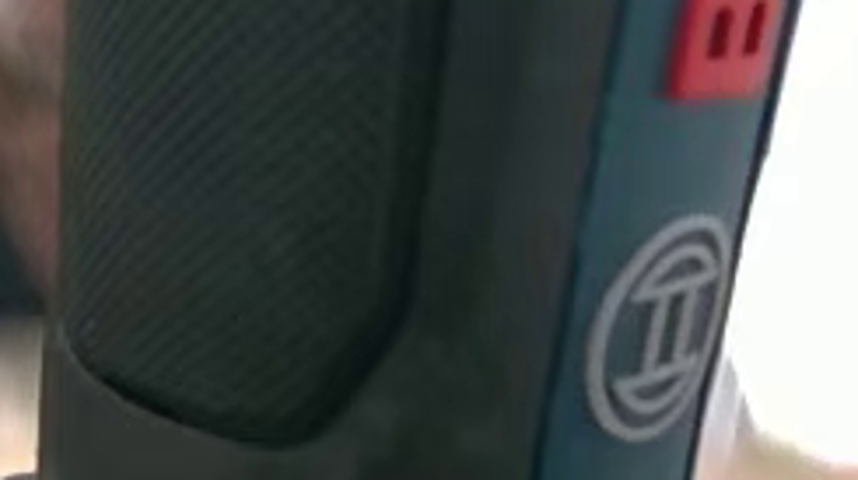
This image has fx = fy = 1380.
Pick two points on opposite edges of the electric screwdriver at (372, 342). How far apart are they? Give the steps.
True span ≈ 3.2 cm
Opposite edges: (53, 326), (714, 361)
Span in pixels = sqrt((714 - 53)^2 + (361 - 326)^2) = 662 px
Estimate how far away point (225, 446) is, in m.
0.063
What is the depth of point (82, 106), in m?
0.065
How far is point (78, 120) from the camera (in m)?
0.066
